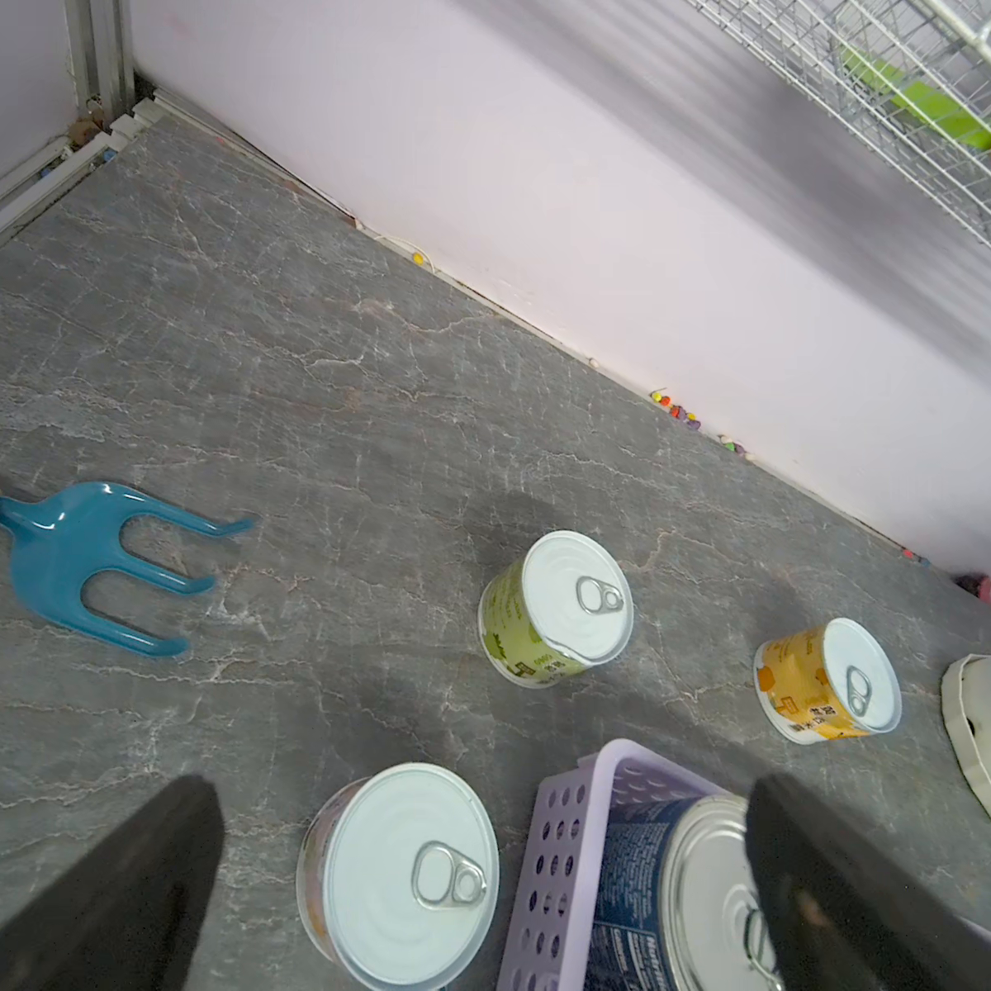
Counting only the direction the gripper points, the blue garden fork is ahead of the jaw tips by 17.6 centimeters.
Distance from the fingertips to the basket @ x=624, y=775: 21.4 centimeters.
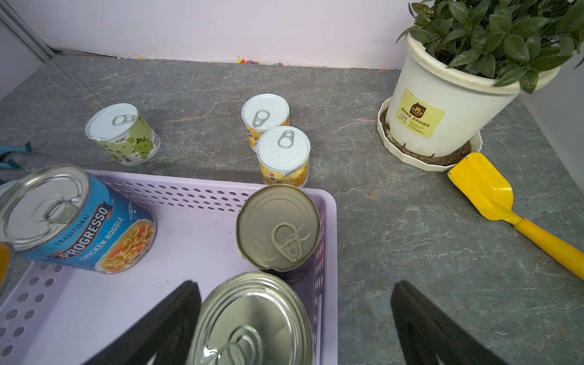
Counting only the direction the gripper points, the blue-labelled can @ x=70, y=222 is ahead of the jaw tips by 8.3 centimeters.
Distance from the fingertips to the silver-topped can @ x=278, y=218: 8.9 centimeters.
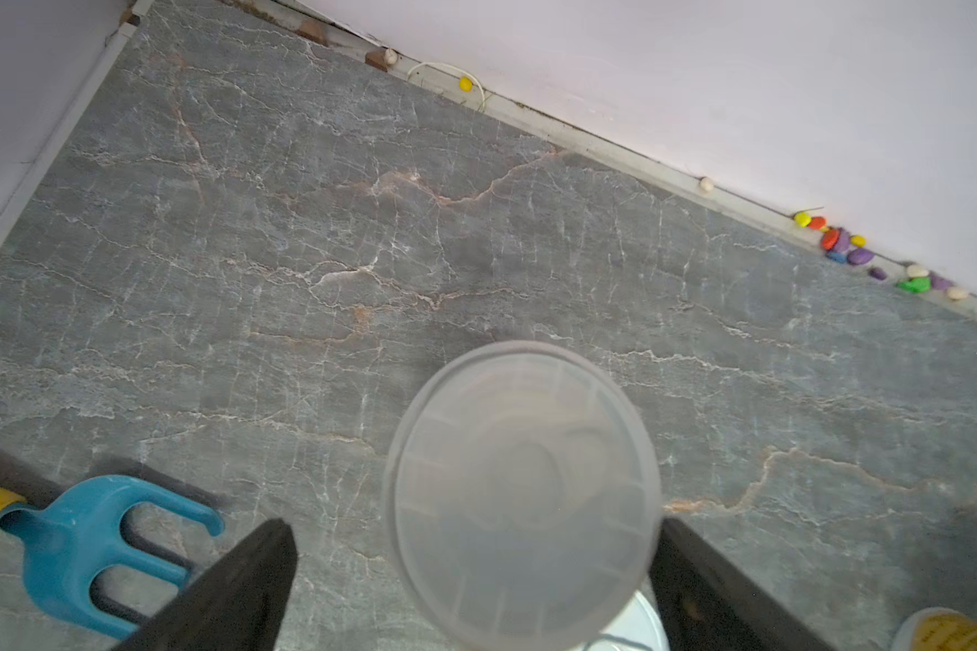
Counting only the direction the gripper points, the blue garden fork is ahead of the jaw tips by 6.7 centimeters.
